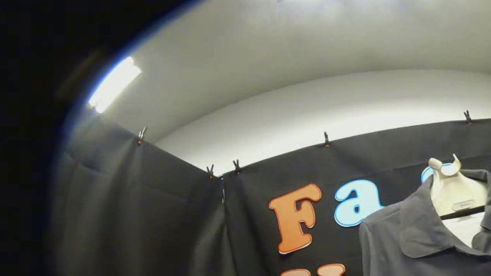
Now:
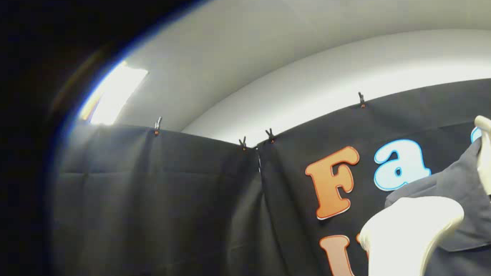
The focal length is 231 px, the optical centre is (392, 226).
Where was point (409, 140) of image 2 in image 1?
[367, 180]
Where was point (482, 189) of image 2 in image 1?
[434, 211]
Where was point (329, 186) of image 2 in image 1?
[292, 221]
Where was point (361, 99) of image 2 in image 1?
[326, 139]
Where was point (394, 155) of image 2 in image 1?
[353, 194]
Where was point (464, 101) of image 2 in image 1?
[417, 144]
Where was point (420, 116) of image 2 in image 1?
[378, 158]
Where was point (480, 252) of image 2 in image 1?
[436, 257]
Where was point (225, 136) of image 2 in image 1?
[194, 161]
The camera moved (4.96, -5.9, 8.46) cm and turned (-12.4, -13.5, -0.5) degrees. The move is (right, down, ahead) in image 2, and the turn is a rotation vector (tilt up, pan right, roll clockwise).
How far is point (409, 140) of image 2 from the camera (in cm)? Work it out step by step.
Same point in image 1: (367, 180)
Lens distortion: too large to triangulate
Estimated depth ≈ 88.7 cm
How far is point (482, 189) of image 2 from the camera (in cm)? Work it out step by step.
Same point in image 1: (434, 211)
Lens distortion: too large to triangulate
Estimated depth ≈ 27.9 cm
